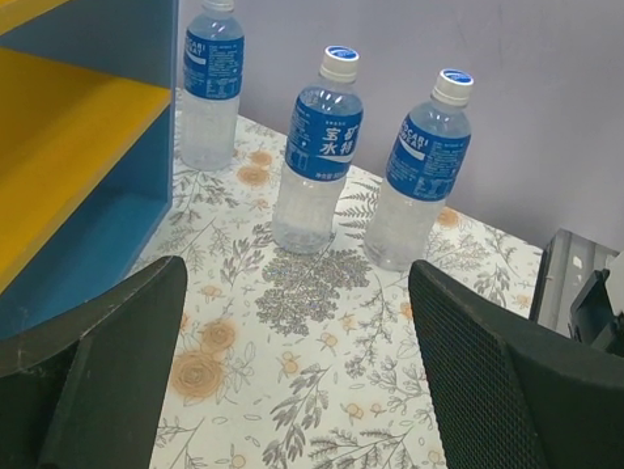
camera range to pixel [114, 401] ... 9.6 centimetres
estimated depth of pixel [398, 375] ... 44.8 centimetres
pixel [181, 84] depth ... 68.8 centimetres
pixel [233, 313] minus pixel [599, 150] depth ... -12.0 centimetres
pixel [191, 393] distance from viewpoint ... 39.7 centimetres
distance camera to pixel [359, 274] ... 53.2 centimetres
